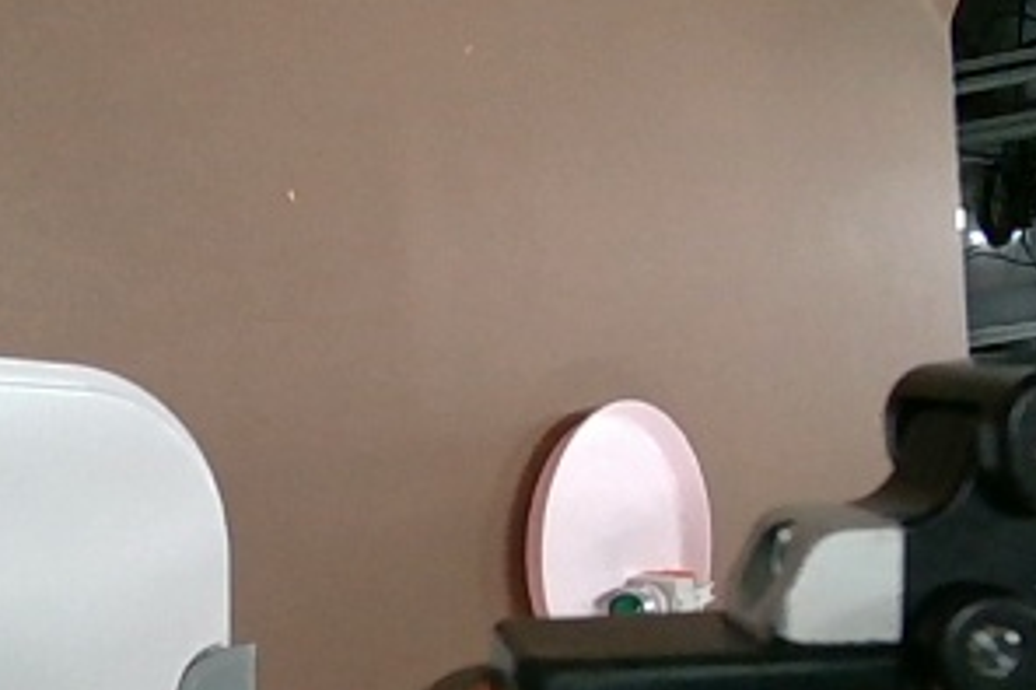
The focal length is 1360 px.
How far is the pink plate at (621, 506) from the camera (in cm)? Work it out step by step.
Real size ≈ 10.7 cm
Opposite edges: (587, 417), (627, 577)
Size in pixels = √((627 − 587)² + (577 − 417)²) = 165 px
Distance = focal length × real size / size in pixels = 1360 × 10.7 / 165 = 88.2 cm
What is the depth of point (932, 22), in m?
1.236
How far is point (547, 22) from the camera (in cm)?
81.1
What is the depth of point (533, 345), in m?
0.799
